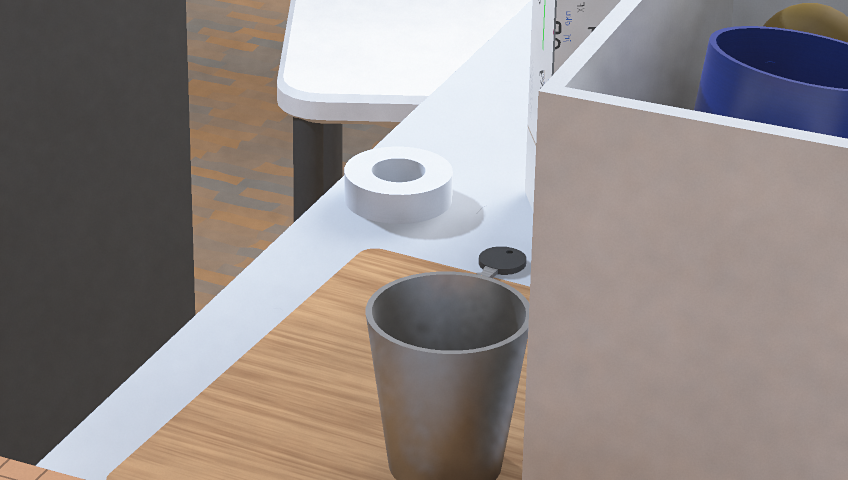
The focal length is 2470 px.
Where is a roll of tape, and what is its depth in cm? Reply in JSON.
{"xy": [398, 185], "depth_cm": 144.2}
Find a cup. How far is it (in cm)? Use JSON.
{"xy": [441, 389], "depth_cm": 115.2}
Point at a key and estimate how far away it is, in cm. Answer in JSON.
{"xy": [501, 261], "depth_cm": 139.3}
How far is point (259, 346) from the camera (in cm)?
131.3
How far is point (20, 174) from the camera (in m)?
1.77
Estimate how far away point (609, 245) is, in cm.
109.7
